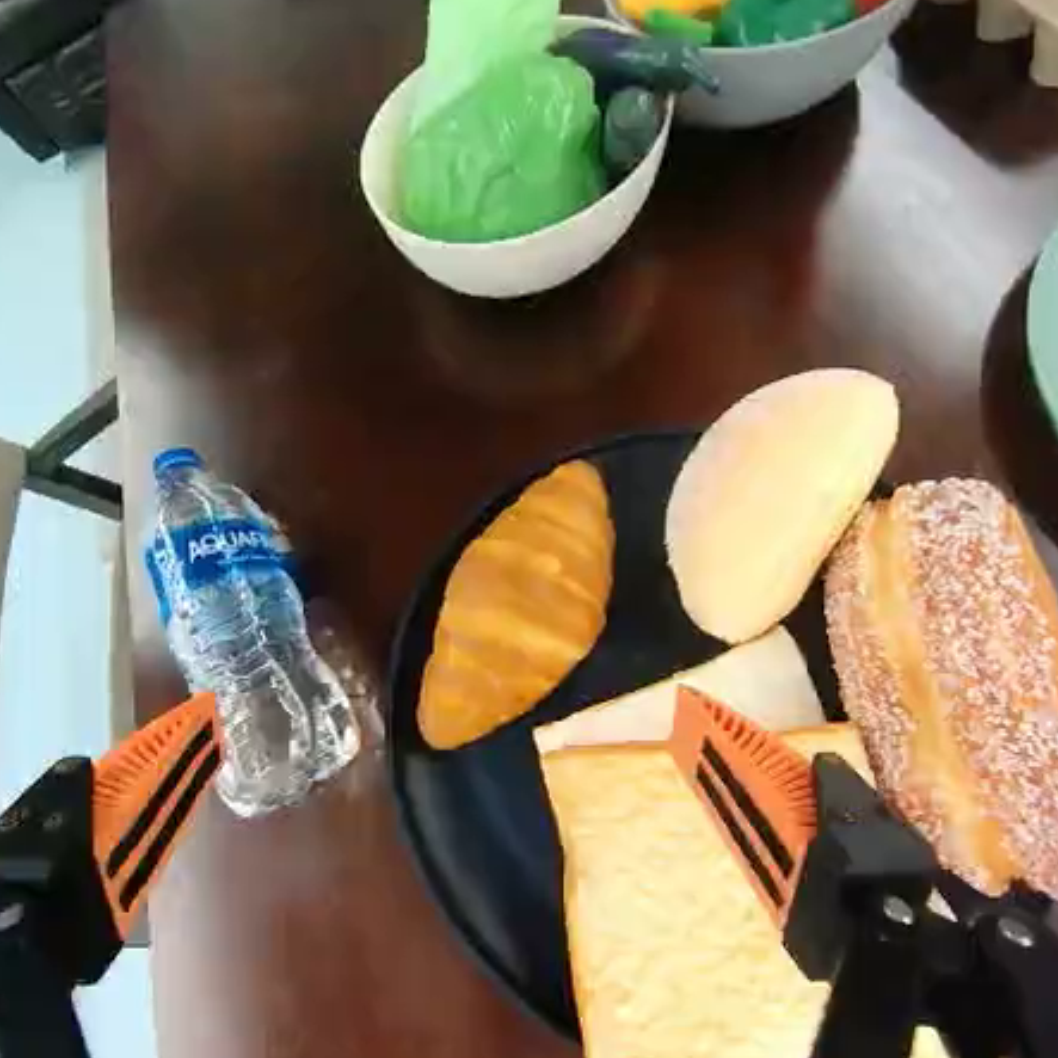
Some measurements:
Prompt: Does nudging the round bun on its right side, as the camera sees it, move it farther or closer, relative to the sugared roll?
Response: farther

Prompt: Tapping the golden croissant on its right side as the camera sees it: will that move the golden croissant away from the sugared roll?
Response: yes

Prompt: If y coordinates were measured upward from the bottom edge of the photo, which of the round bun or the sugared roll would have the smaller y?
Response: the sugared roll

Prompt: If you stuck a marker halfway between the golden croissant and the round bun, which side of the marker would the round bun be on, left or right?
Response: right

